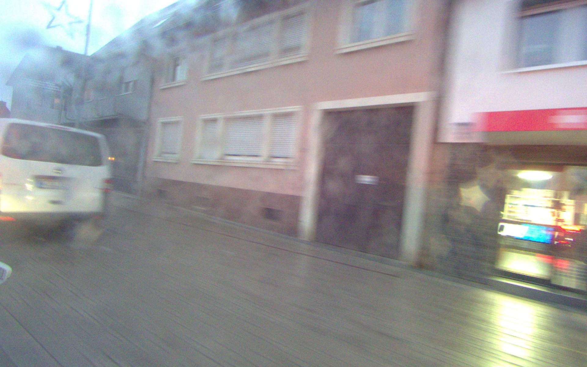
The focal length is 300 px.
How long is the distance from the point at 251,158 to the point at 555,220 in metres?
7.73

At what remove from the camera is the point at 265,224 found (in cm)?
902

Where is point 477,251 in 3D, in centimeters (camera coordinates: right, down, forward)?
(350, 111, 578)

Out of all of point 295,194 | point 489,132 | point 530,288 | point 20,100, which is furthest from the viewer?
point 20,100

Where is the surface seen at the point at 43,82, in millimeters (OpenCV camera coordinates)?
(-22038, -9232, 26484)

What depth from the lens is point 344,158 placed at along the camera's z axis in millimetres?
7897

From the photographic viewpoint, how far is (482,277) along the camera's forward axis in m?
5.71

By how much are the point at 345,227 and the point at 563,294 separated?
4.25m

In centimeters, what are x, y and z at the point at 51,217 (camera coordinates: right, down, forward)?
(-407, 41, 505)

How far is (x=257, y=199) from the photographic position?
9.31 metres

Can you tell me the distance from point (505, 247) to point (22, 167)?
865 centimetres

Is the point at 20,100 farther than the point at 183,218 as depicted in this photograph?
Yes

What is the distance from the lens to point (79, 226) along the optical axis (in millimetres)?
6728

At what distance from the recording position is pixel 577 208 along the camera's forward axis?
529 cm

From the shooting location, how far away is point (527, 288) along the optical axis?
528 centimetres

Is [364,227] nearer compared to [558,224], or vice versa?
[558,224]

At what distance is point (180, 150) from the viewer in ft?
39.1

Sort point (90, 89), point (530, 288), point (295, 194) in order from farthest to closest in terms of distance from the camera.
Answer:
point (90, 89) > point (295, 194) > point (530, 288)

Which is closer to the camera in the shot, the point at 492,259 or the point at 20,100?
the point at 492,259

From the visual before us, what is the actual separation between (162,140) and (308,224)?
27.5ft

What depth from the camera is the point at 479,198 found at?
18.8 ft

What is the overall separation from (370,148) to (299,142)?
6.68 ft

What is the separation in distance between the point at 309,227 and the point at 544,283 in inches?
197
